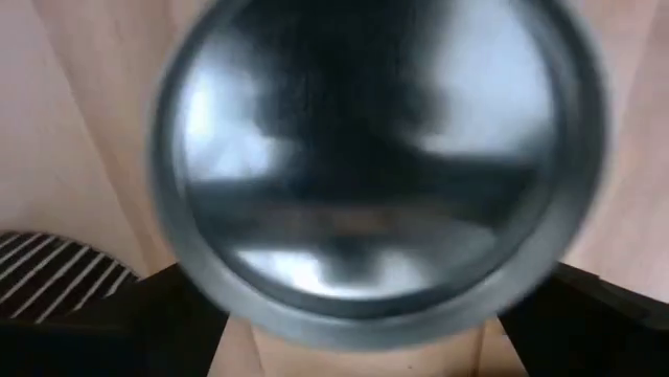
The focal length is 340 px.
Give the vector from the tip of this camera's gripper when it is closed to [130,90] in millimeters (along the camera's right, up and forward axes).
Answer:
(-89, 57, 21)

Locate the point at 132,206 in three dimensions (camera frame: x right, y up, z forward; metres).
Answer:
(-0.091, -0.007, 0.153)

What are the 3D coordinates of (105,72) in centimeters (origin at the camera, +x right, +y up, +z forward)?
(-8.6, 4.4, 12.6)

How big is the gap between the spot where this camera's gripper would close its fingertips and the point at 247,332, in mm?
119

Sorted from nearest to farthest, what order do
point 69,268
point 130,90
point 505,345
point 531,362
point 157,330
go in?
1. point 157,330
2. point 531,362
3. point 130,90
4. point 69,268
5. point 505,345

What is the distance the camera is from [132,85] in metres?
0.129

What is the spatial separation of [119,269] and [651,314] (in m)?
0.193

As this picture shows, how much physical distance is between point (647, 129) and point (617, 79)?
1.16 inches

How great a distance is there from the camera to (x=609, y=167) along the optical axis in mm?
150

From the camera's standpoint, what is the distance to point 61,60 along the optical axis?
4.89 inches

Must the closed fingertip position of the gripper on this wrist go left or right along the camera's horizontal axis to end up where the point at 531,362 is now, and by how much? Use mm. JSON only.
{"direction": "right", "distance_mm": 43}

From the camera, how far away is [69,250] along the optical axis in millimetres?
155

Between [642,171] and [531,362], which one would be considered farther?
[642,171]

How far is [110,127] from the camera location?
13.6 cm

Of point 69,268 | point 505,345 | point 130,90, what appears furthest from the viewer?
point 505,345

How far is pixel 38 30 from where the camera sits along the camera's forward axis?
119 mm

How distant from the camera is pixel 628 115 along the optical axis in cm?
13.9

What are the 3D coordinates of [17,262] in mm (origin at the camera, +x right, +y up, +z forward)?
(-136, -31, 144)

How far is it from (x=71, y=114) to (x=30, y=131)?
0.78 inches

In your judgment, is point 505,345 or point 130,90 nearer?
point 130,90

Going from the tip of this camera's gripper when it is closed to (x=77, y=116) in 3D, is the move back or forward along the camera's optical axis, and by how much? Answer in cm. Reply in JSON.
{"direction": "forward", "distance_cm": 2.5}

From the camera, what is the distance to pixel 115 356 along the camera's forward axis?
5.2cm

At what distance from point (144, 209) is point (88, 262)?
37 mm

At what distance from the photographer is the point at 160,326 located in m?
0.063

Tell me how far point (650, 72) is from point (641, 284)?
118mm
